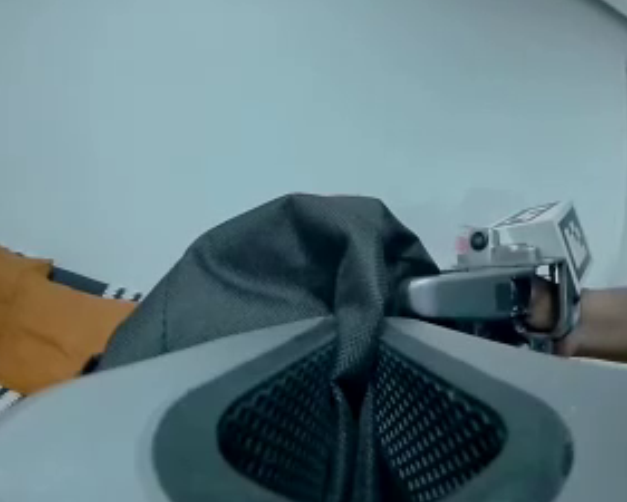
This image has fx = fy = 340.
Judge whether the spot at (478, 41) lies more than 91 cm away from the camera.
yes

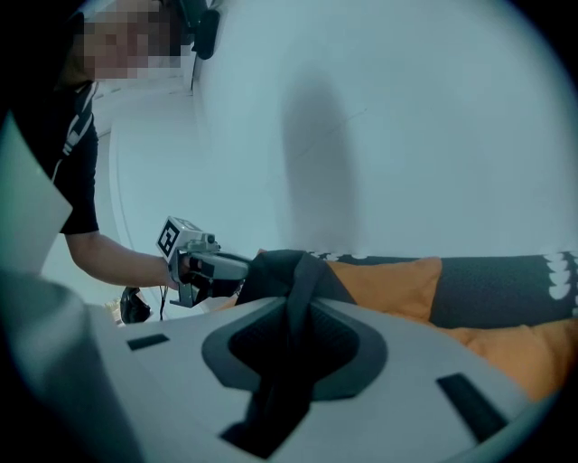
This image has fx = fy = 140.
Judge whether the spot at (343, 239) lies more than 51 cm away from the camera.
no

